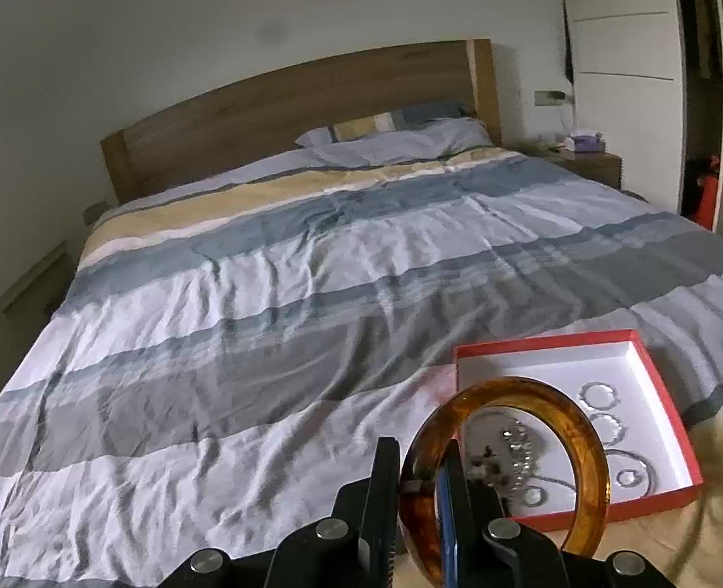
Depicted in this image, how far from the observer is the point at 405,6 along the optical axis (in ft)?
4.990

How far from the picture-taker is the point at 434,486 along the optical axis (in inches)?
3.74

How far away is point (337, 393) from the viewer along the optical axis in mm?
448

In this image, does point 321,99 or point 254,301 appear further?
point 321,99

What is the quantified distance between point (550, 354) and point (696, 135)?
1521 millimetres

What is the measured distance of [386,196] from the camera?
44.27 inches

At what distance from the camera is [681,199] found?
125.4 centimetres

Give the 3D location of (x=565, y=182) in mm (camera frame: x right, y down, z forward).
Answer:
(541, -320, 977)

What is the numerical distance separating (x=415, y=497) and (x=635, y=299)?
524 millimetres

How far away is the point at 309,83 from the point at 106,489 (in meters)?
1.674

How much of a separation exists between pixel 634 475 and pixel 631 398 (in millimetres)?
96

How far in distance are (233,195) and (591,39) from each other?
1765 mm

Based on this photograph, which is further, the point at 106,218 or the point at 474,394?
the point at 106,218

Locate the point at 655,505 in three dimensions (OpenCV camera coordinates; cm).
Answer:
(22.7, 16.1, 22.2)

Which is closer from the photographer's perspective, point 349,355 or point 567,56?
point 349,355

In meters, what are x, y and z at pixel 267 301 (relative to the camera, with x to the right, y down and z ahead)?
(-0.164, 0.011, 0.694)

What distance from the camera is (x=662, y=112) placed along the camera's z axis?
3.912 feet

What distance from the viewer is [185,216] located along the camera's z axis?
1.341 metres

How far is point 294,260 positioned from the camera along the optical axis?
32.98 inches

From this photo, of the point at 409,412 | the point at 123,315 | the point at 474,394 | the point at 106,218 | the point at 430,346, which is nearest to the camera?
the point at 474,394

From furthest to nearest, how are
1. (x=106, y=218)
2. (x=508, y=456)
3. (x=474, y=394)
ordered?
(x=106, y=218), (x=508, y=456), (x=474, y=394)

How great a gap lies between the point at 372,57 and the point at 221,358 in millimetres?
1543

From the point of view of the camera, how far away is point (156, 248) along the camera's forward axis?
1192 mm
